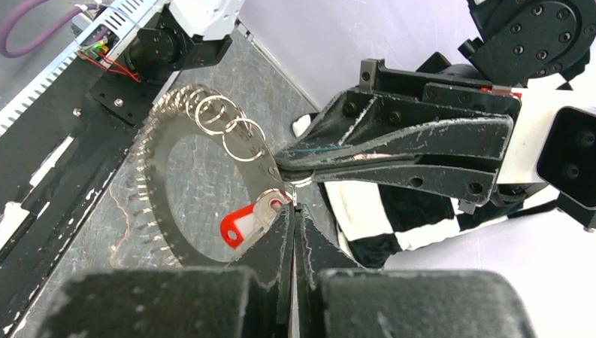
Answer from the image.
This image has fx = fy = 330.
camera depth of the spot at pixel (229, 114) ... 7.2 inches
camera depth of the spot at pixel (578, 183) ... 6.4 inches
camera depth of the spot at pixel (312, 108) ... 32.0 inches
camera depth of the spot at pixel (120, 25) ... 18.9 inches
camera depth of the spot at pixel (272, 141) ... 26.3 inches
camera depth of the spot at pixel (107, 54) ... 17.8 inches
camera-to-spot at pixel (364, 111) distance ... 7.7 inches
